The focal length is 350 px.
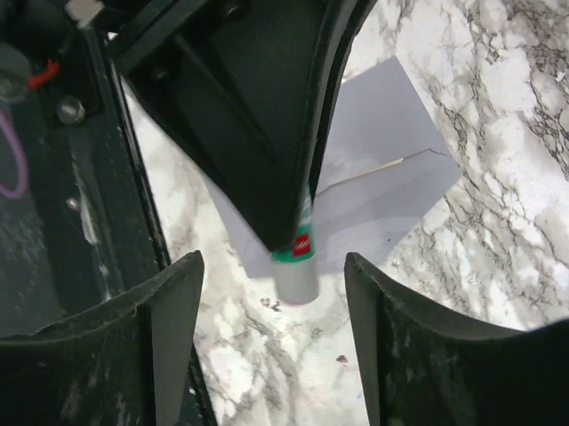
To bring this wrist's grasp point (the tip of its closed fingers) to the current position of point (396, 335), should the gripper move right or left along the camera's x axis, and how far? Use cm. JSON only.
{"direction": "right", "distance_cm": 3.1}

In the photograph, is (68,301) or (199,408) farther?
(68,301)

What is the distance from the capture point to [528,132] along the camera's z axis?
0.306m

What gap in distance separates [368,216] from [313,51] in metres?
0.242

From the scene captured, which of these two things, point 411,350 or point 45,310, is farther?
point 45,310

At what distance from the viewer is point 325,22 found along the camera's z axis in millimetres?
91

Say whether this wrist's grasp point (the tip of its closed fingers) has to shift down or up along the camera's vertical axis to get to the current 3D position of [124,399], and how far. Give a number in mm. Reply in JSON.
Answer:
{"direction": "down", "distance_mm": 22}

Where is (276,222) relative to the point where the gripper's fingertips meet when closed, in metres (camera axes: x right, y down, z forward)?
(0.002, -0.017, -0.022)

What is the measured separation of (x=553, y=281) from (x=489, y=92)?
176 mm

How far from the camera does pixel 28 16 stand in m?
0.327

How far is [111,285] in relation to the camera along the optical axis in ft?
1.213

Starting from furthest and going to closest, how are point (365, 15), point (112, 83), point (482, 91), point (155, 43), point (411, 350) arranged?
point (112, 83) > point (482, 91) > point (365, 15) > point (155, 43) > point (411, 350)

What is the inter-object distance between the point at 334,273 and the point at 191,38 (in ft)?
0.870

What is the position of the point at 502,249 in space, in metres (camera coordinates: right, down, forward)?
(0.192, 0.031, 0.307)

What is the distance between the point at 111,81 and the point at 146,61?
1.072ft

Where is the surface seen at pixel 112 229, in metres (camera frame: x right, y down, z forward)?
(-0.188, 0.015, 0.372)

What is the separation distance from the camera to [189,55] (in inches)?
3.94

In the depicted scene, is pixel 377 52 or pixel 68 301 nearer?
pixel 377 52

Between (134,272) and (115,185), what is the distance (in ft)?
0.314

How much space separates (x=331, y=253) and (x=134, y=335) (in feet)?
0.852

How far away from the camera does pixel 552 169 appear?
0.990 ft

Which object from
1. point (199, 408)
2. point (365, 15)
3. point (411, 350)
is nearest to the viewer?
point (411, 350)

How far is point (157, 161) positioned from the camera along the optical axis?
1.199 feet

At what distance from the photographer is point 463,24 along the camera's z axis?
1.038 ft

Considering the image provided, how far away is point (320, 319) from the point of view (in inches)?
13.13

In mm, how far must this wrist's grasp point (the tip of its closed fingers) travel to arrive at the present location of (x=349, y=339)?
215

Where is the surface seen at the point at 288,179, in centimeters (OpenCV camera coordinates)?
(0.0, -1.2, 11.9)
